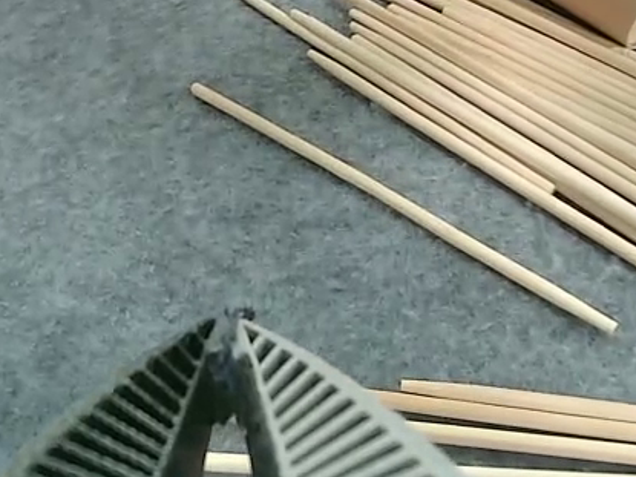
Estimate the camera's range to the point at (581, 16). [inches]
Looks like 12.3 inches.

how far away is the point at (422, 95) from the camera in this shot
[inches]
11.7 inches.

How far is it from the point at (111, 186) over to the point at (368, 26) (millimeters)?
They're about 142 millimeters apart.

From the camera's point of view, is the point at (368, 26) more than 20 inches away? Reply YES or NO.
NO

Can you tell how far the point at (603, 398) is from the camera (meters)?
I'd estimate 0.223 meters.

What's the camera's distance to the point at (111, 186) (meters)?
Somewhere near 0.282 meters.

